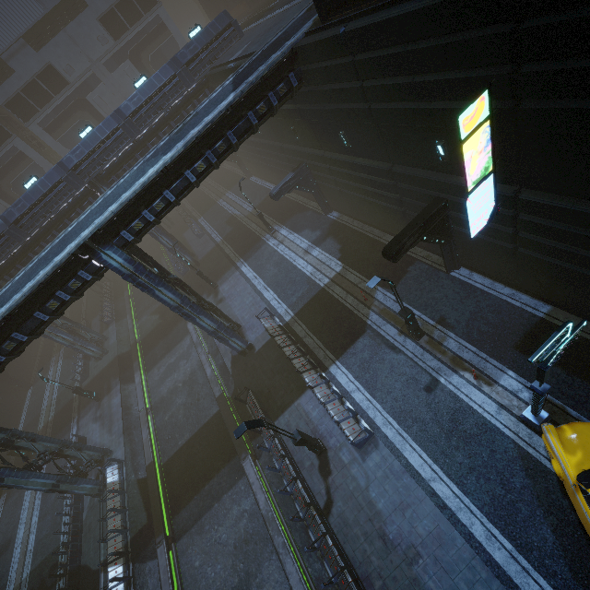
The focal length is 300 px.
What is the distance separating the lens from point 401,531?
37.4ft

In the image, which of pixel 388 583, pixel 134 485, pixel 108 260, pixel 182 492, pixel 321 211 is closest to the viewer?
pixel 388 583

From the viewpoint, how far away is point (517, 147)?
30.0 feet

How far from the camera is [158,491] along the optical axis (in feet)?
61.7

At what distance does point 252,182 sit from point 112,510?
34226 mm

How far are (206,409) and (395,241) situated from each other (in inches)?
687

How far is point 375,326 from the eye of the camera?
667 inches

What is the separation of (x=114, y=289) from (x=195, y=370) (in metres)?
25.5

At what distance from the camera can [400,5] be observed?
873 cm

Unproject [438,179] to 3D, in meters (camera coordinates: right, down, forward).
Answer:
(6.11, -4.93, 12.57)

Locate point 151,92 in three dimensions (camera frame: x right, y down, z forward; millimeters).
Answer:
(-11154, -15744, 22953)

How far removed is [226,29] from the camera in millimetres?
23438

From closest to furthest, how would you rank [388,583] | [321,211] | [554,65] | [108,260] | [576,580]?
[554,65] < [576,580] < [388,583] < [108,260] < [321,211]

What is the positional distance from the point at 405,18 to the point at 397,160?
5922mm

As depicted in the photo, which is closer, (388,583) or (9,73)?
(388,583)

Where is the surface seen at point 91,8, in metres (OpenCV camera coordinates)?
(-25.02, -35.23, 36.31)

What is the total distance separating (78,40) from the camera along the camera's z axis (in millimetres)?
37000

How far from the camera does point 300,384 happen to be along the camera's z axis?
682 inches

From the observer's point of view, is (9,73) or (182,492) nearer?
(182,492)

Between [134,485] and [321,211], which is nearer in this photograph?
[134,485]

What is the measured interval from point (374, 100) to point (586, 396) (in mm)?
13867

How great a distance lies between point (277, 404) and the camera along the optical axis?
57.0ft

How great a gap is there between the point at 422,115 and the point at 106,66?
157 feet
